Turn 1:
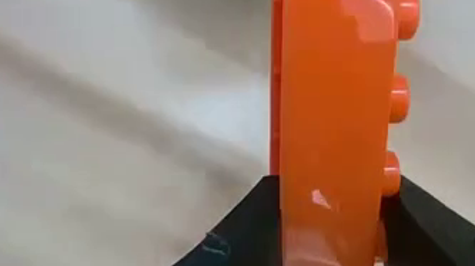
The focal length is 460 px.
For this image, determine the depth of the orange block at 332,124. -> about 3.3 in
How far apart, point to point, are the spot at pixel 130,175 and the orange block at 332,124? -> about 6.1 in
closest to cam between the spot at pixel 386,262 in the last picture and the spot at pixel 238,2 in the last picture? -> the spot at pixel 386,262 in the last picture
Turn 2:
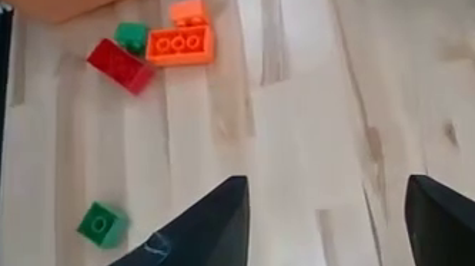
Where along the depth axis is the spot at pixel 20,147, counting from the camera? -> about 20.4 in
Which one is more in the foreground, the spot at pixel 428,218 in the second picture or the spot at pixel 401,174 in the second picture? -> the spot at pixel 428,218 in the second picture
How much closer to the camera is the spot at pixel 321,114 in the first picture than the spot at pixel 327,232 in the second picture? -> 12.3 in
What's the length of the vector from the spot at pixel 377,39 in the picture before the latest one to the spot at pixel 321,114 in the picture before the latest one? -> about 0.6 in
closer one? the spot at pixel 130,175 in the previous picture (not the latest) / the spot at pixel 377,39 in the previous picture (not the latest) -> the spot at pixel 377,39 in the previous picture (not the latest)
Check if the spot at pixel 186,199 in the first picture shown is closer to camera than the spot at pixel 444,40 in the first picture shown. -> no
